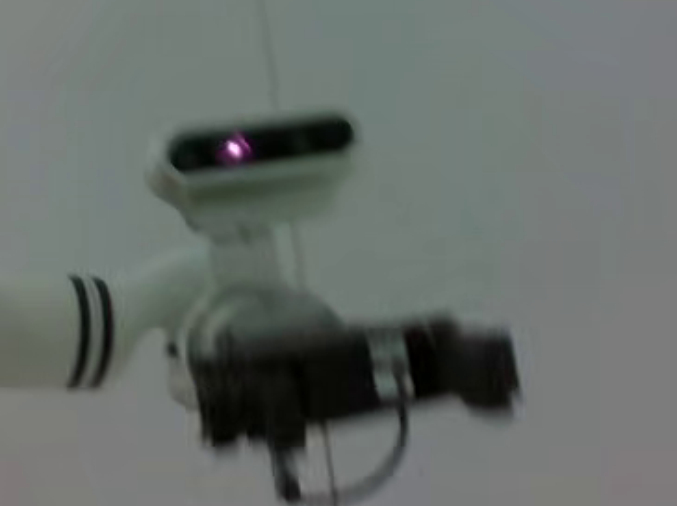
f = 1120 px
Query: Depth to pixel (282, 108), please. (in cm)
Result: The camera is 89.7 cm from pixel (282, 108).
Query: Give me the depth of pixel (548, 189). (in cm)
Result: The depth is 93.2 cm.
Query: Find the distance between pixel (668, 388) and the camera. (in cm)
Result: Roughly 94.7 cm.
